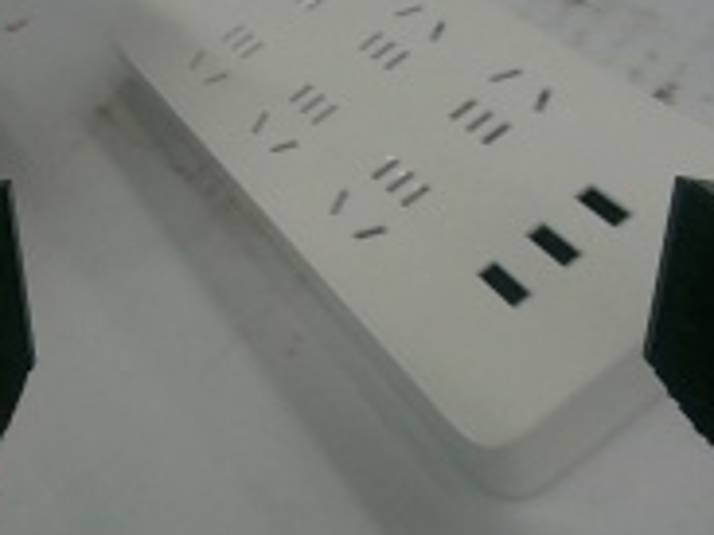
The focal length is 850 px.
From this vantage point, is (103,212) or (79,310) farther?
(103,212)

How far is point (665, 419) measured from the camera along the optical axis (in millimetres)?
193

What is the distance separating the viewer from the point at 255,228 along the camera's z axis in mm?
259

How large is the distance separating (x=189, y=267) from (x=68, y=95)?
0.116 m

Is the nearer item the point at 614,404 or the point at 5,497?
the point at 614,404

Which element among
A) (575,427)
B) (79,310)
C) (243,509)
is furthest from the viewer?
(79,310)

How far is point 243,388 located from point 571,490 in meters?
0.088

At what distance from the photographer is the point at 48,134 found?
1.043 feet

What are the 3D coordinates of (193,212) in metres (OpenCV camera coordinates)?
(-0.053, -0.018, 0.271)

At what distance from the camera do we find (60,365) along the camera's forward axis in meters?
0.252

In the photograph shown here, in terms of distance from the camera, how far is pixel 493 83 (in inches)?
8.76

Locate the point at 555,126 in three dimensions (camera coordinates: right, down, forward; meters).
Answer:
(0.047, -0.034, 0.209)

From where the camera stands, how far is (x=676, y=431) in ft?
0.627

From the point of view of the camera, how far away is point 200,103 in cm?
25.4

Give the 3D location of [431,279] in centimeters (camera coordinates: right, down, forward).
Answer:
(1.6, 0.3, 19.4)

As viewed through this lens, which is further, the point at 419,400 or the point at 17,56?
the point at 17,56

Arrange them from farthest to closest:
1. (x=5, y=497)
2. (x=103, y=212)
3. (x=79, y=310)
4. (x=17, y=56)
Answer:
(x=17, y=56) → (x=103, y=212) → (x=79, y=310) → (x=5, y=497)

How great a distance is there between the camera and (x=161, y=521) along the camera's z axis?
21.3cm

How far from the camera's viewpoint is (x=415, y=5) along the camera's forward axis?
24.9cm

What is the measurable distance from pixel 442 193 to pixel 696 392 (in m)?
0.107

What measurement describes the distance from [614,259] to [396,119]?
71mm

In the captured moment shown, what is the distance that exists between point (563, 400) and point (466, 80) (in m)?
0.094

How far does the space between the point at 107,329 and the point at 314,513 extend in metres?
0.092
